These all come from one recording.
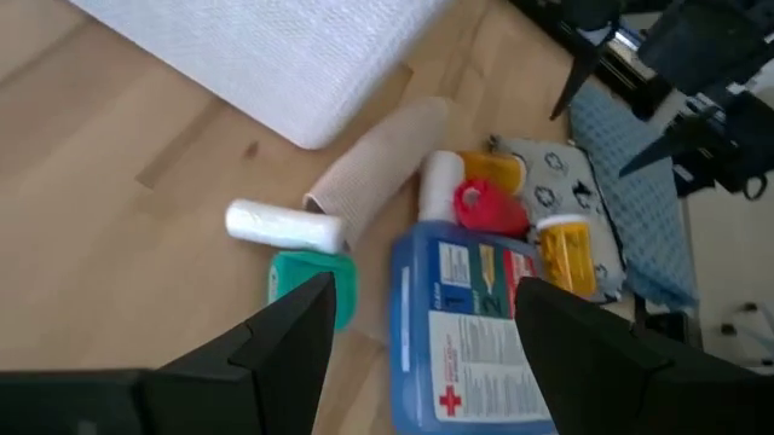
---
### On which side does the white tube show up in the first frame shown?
Left

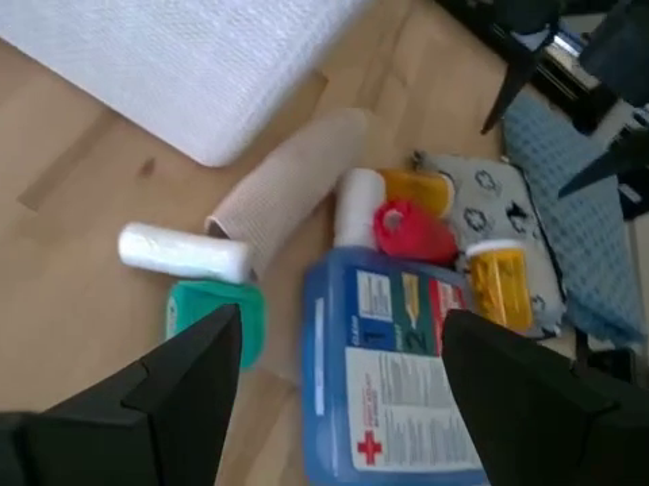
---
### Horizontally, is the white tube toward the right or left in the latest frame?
Left

